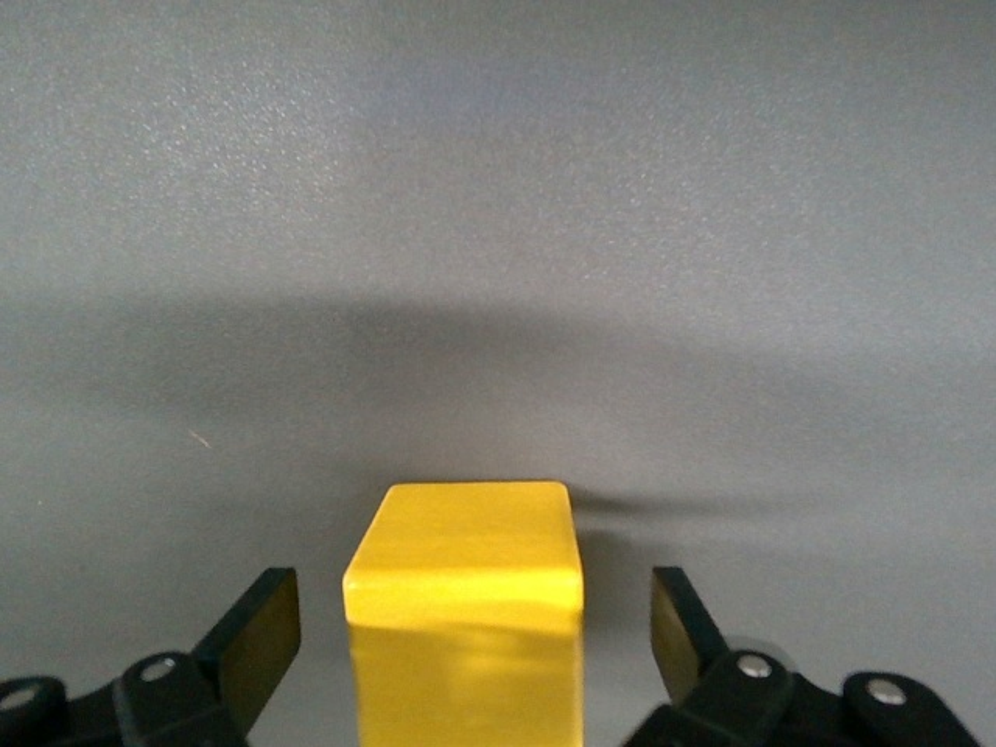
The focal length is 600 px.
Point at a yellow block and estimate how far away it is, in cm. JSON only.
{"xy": [464, 590], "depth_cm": 12.2}
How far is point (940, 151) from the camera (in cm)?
15.0
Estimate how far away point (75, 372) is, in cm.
16.4
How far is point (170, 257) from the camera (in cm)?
15.7
